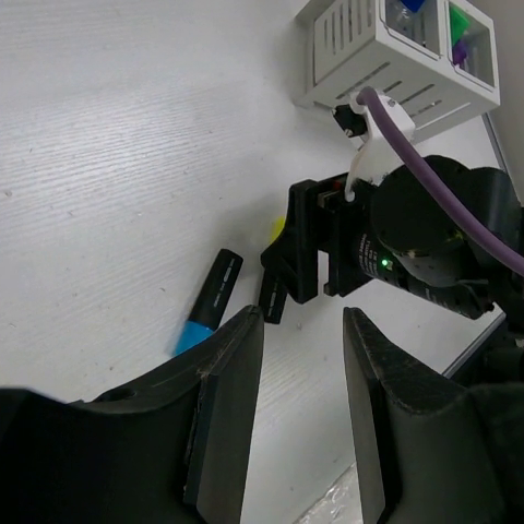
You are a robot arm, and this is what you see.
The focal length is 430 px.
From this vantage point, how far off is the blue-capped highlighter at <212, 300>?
367 mm

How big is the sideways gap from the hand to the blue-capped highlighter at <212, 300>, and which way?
85 mm to the left

